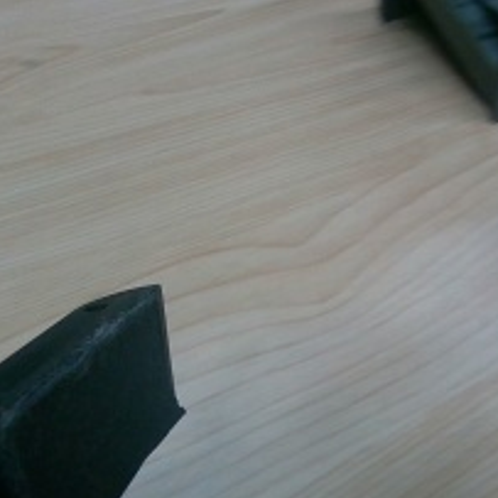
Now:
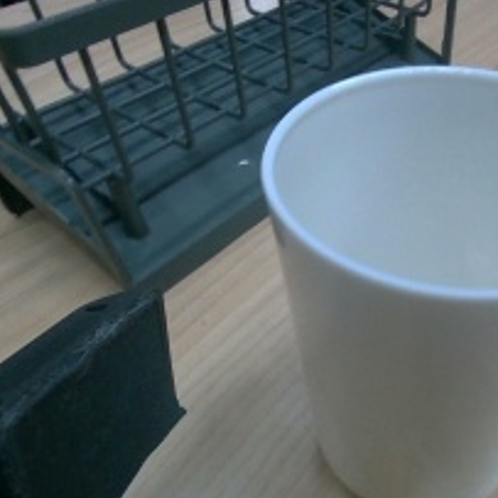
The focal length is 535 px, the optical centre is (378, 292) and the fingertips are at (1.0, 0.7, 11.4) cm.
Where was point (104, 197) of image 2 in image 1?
[495, 12]
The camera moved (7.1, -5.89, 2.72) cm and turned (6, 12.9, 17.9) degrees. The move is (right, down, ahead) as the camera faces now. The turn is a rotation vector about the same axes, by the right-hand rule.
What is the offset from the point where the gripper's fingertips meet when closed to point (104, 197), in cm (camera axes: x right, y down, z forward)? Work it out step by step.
In image 1: (495, 12)
Lens distortion: small
With the camera's turn undone = (495, 12) rotated by (-6, -12.9, -17.9) degrees = (294, 78)
Parallax in x = 294 - 104 = 190 px
Pixels from centre = 294 - 378 = -84 px
Depth = (focal length · move right - pixels from centre · move ahead) / parallax = (535 · 7.1 - (-84) · 2.72) / 190 = (3798.5 - (-228.48)) / 190 = 4026.98 / 190 = 21.2 cm
Right of the camera = (x - centre x) · depth / focal length = (104 - 378) · 21.2 / 535 = -10.9 cm
Down from the camera = (y - centre y) · depth / focal length = (197 - 292) · 21.2 / 535 = -3.8 cm
From the fingertips = (right, down, depth) - fingertips = (-10.9, -3.8, 21.2) - (1.0, 0.7, 11.4) = (-11.9, -4.5, 9.8) cm
Is that point where the fingertips would close? no
